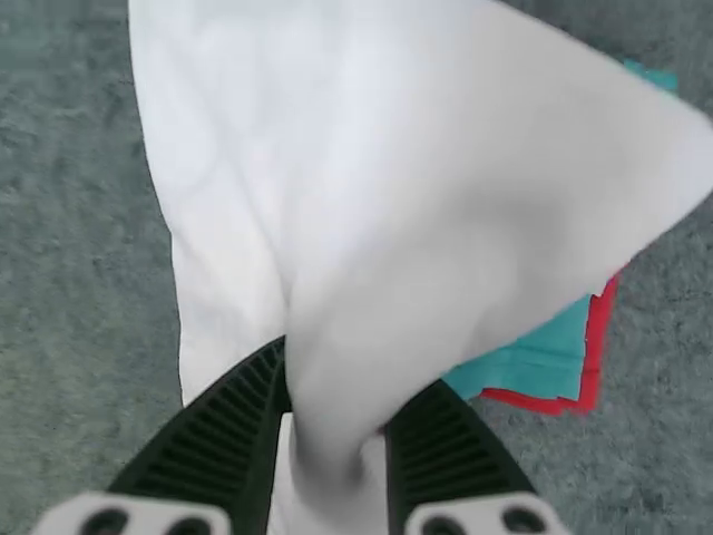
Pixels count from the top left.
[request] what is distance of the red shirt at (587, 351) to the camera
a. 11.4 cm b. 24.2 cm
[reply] b
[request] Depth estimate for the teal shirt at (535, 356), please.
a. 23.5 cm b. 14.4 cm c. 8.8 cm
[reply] a
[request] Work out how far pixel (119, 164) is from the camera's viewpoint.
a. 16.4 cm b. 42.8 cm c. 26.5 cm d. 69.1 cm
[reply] c
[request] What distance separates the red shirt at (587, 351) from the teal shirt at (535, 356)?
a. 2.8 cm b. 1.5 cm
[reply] a
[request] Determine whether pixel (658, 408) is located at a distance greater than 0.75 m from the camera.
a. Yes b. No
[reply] b
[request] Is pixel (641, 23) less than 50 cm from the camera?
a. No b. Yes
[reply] b
